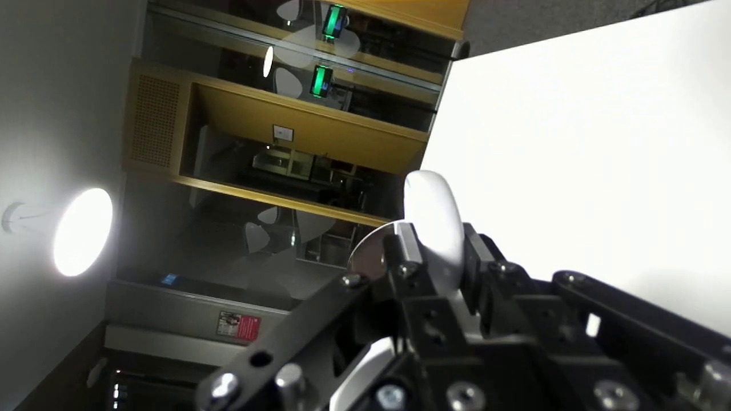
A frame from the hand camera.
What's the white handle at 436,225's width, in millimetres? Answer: About 19 millimetres
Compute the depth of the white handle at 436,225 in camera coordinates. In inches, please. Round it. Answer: About 6 inches
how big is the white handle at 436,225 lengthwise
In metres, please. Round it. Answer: About 0.06 metres
